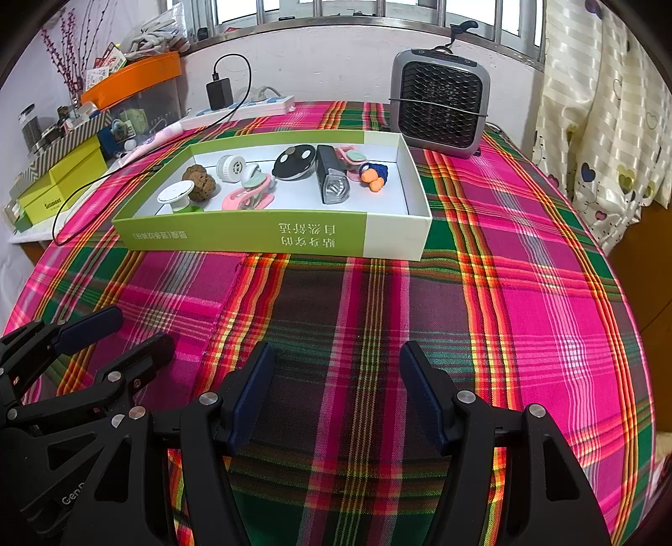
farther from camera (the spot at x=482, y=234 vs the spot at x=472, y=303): the spot at x=482, y=234
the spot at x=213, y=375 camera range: 0.12 meters
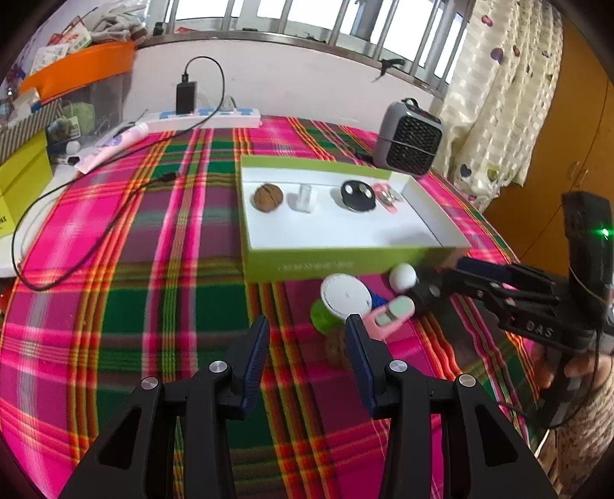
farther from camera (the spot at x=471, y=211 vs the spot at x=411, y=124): the spot at x=471, y=211
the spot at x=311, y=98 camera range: 0.52 meters
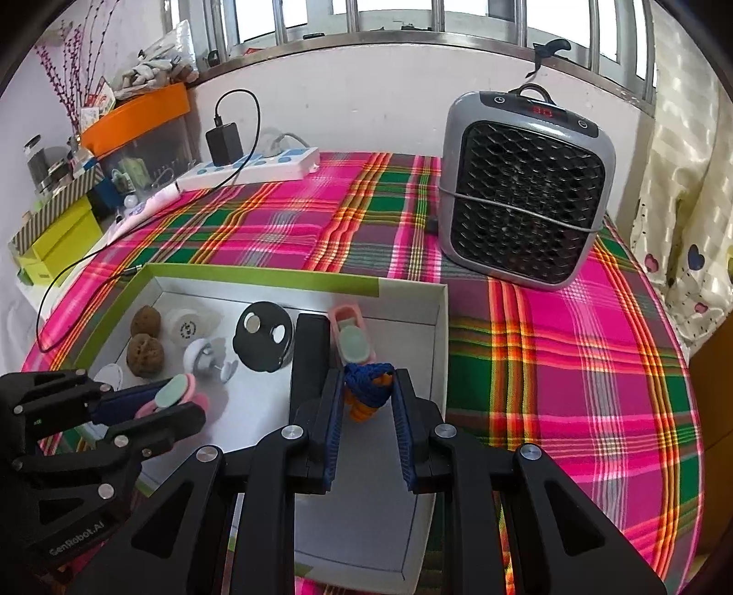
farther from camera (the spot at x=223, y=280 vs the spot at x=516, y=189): the spot at x=223, y=280
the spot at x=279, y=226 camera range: 0.26 meters
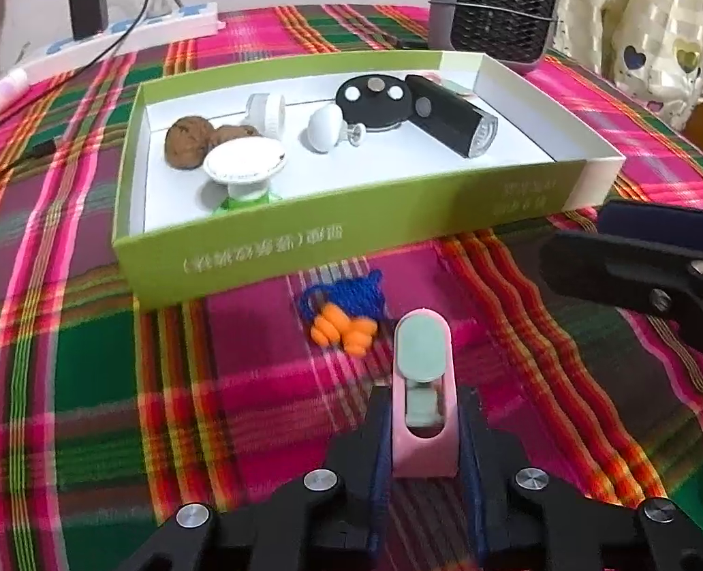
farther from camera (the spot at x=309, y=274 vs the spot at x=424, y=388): the spot at x=309, y=274
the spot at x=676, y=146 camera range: 0.30 meters
